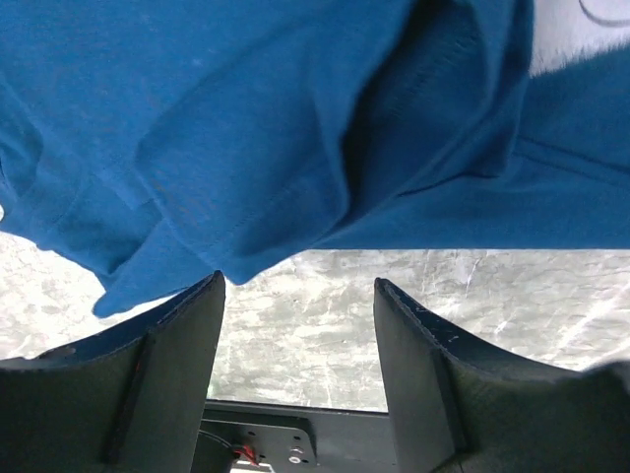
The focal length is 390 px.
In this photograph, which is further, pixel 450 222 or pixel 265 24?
pixel 450 222

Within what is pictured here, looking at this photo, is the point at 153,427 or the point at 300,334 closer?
the point at 153,427

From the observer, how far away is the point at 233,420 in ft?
1.062

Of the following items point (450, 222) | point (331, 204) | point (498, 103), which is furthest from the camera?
point (450, 222)

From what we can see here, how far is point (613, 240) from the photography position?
0.169m

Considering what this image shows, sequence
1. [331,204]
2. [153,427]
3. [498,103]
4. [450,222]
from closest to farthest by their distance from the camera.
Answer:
[153,427]
[498,103]
[331,204]
[450,222]

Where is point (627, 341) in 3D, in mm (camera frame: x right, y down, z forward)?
(171, 56, 208)

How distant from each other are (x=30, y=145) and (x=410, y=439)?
0.718 ft

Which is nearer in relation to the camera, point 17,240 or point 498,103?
point 498,103

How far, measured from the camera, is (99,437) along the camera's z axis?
66 millimetres

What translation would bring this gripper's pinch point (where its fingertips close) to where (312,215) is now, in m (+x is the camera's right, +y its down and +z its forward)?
(0.005, -0.027, 0.009)

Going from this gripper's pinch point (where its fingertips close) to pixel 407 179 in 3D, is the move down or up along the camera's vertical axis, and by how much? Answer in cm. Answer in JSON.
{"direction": "up", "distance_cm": 3.9}

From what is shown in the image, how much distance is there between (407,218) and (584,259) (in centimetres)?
8.9

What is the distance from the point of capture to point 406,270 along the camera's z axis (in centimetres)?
20.6

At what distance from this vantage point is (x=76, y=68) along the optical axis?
164mm

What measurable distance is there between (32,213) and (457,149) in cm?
21.9

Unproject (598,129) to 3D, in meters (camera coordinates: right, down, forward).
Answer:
(0.109, -0.042, 0.146)

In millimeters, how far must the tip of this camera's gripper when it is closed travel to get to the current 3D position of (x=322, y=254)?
62

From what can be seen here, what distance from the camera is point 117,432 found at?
70 millimetres

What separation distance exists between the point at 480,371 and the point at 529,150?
12.0 cm

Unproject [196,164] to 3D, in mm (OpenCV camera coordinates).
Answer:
(-48, -30, 157)

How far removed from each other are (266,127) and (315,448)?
29.4 cm

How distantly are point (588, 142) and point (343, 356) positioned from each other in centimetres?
18.2

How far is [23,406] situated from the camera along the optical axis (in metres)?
0.050

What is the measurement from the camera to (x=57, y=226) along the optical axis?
0.211 m

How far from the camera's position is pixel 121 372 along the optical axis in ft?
0.234

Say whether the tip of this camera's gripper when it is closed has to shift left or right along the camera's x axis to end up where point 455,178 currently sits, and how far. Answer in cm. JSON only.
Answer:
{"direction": "right", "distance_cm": 6.4}
